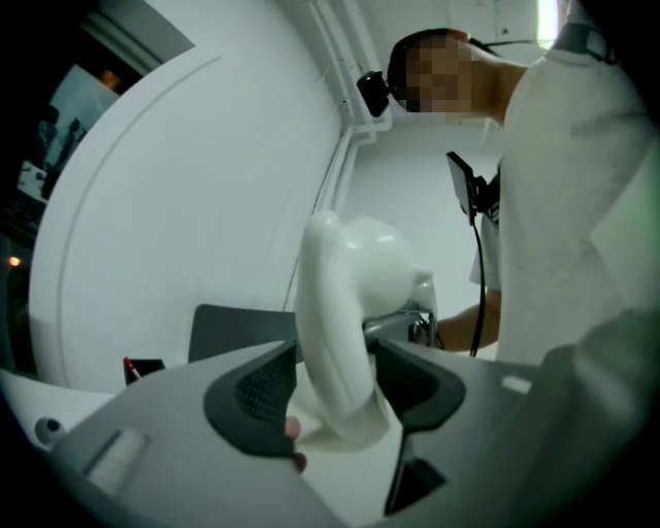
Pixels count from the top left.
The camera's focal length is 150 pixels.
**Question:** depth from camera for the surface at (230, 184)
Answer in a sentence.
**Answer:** The distance from the camera to the surface at (230, 184) is 51.1 centimeters.

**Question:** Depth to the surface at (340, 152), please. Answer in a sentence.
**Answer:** The surface at (340, 152) is at a depth of 114.5 centimeters.

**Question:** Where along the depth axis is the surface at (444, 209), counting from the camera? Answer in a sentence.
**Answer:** From where the picture was taken, the surface at (444, 209) is about 109.0 centimeters away.

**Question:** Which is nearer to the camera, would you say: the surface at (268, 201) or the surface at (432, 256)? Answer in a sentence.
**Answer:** Between the surface at (268, 201) and the surface at (432, 256), the lens is nearest to the surface at (268, 201).

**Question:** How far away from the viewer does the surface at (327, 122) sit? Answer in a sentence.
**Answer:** The depth at the surface at (327, 122) is 100.7 centimeters.

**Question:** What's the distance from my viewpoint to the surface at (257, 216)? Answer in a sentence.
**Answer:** In camera coordinates, the surface at (257, 216) has a depth of 65.9 centimeters.

